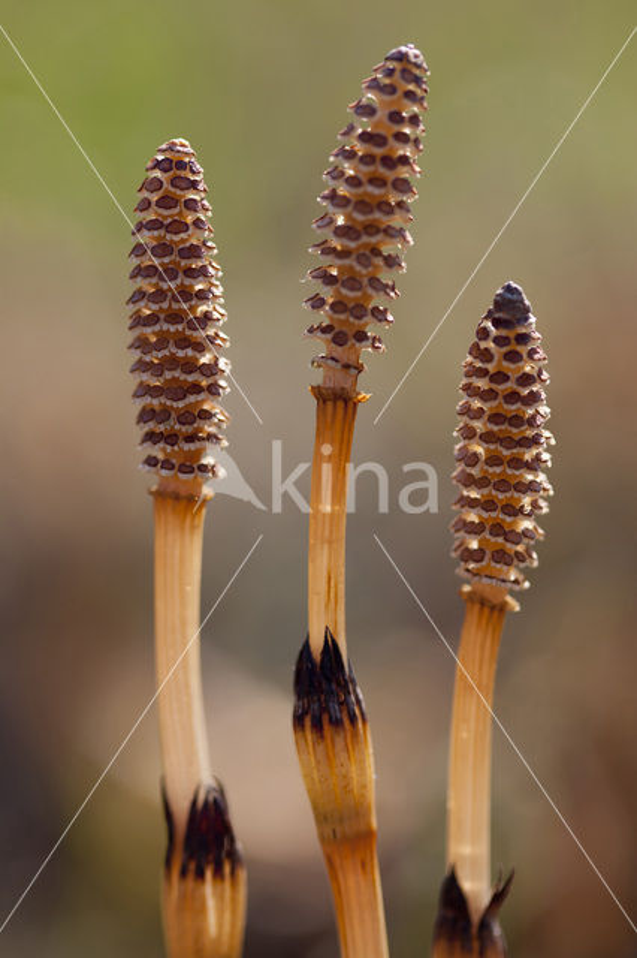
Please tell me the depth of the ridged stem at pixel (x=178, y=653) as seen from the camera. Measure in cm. 12.9 cm
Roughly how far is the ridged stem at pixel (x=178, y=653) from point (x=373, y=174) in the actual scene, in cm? 4.5 cm
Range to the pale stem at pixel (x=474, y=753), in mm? 129 mm
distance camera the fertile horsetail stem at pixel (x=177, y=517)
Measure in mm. 129 mm
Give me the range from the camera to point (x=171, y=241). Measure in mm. 119 mm
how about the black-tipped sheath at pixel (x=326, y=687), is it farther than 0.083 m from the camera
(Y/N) Y
